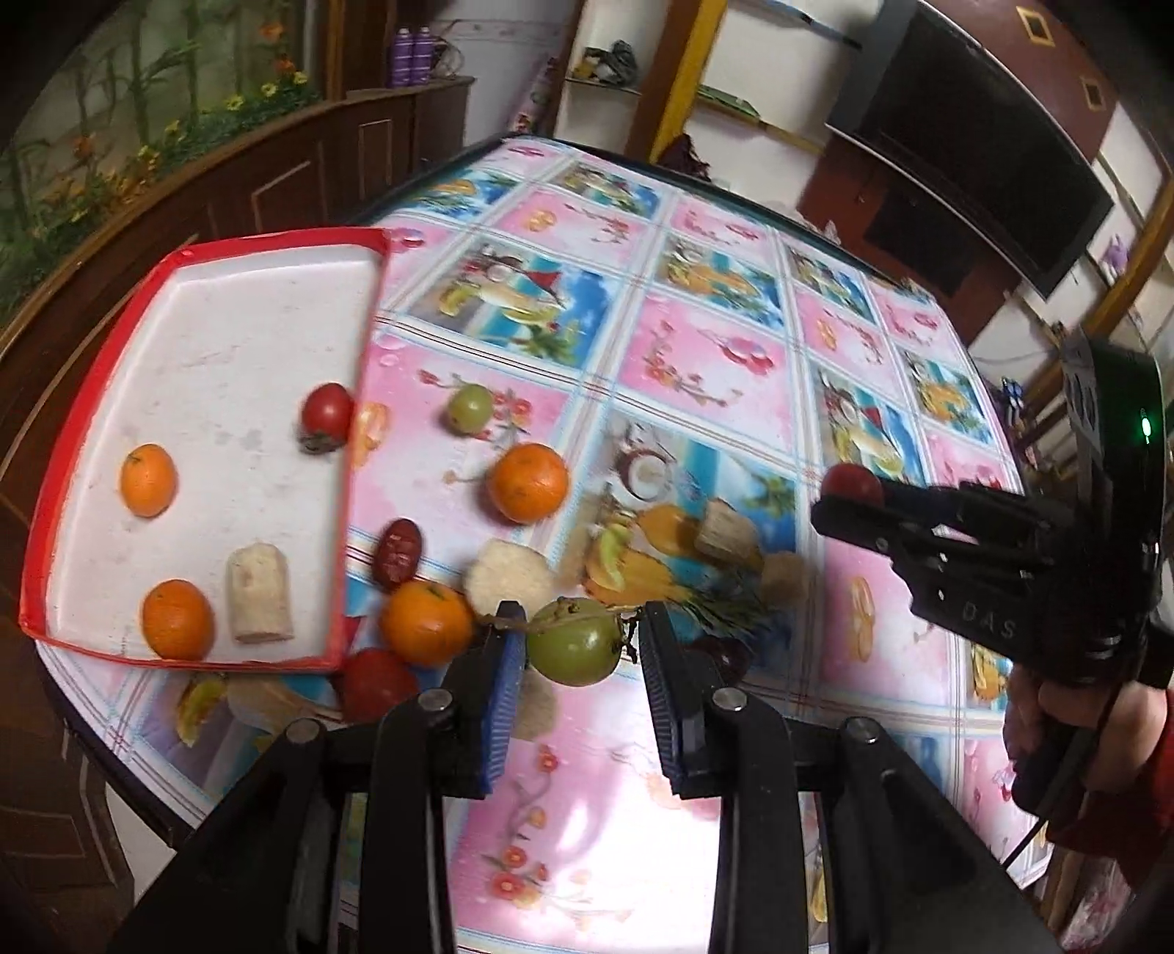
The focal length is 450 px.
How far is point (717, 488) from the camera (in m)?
0.241
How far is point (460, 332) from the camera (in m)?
0.264
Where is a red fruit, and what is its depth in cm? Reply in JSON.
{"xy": [375, 683], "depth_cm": 13.4}
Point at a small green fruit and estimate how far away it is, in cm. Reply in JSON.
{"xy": [470, 408], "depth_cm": 21.3}
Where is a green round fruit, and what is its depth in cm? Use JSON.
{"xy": [573, 650], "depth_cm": 10.6}
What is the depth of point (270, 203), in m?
0.736
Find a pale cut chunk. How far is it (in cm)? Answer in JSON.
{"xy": [261, 595], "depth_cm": 13.4}
